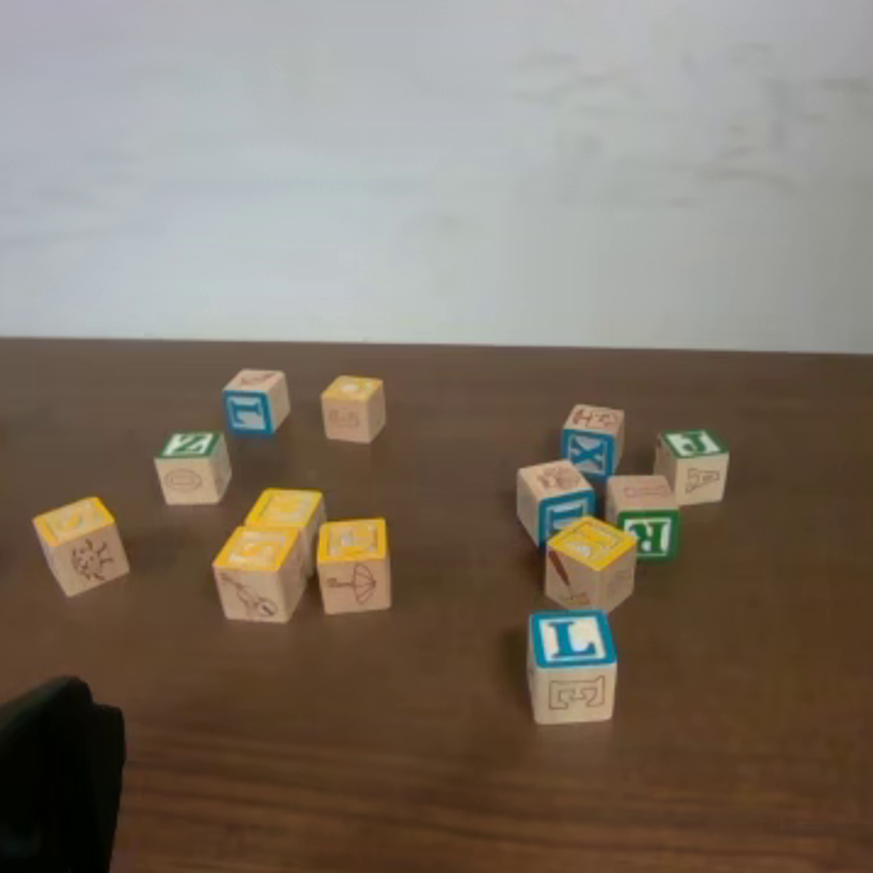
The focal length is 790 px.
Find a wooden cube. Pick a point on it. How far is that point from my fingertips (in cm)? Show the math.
Where the fingertips would meet: pixel (486, 727), depth: about 9.5 cm
Wooden cube: pixel (81, 537), depth: about 37.3 cm
Ahead = object depth - fingertip depth = 37.3 - 9.5 = 27.8 cm
Right of the fingertips: about -19.2 cm
Down from the fingertips: about 1.3 cm
Total distance = sqrt(ahead^2 + right^2 + down^2) = sqrt(27.8^2 + (-19.2)^2 + 1.3^2) = 33.8 cm
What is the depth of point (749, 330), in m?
0.622
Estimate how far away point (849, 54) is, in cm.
52.6
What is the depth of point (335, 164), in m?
0.583
